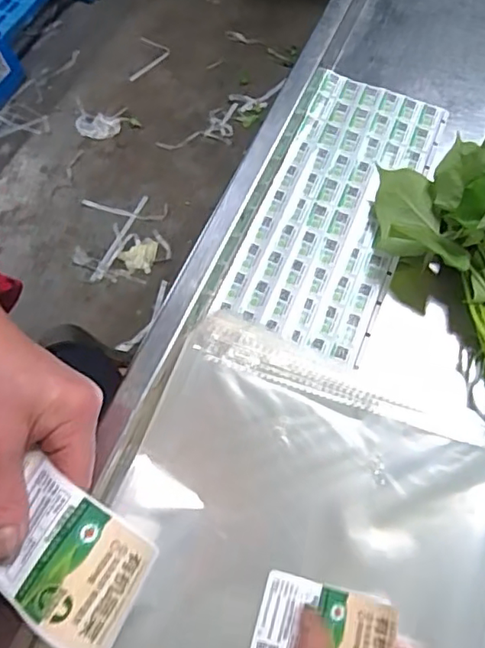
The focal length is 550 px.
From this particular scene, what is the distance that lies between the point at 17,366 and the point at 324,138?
0.324 metres

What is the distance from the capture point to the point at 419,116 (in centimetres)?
48.7

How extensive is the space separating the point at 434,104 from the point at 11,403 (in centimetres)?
43.6

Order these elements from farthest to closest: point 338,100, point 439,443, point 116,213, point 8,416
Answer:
1. point 116,213
2. point 338,100
3. point 439,443
4. point 8,416

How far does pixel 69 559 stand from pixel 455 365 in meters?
0.296

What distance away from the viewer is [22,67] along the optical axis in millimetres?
1458

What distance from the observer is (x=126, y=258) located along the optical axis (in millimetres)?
1307

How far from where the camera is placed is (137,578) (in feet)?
1.049

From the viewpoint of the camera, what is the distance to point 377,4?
0.539m

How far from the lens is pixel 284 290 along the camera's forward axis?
0.448 meters

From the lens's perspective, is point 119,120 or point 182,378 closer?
point 182,378

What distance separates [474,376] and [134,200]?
3.557ft

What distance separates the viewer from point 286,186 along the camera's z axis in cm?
47.7

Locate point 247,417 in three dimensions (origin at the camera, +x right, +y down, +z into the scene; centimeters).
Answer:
(0.6, 6.4, 40.5)

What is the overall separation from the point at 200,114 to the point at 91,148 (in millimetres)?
286

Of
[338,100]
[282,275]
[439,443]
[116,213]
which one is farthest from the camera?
[116,213]

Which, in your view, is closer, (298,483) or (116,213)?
(298,483)

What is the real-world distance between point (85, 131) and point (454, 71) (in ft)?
3.682

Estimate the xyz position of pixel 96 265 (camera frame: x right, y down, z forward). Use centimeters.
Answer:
(-32.4, -14.0, 130.4)

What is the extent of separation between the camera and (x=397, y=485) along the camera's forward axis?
0.385m

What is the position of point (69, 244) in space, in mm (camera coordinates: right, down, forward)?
(-388, -190, 1311)

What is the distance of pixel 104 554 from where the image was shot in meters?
0.309
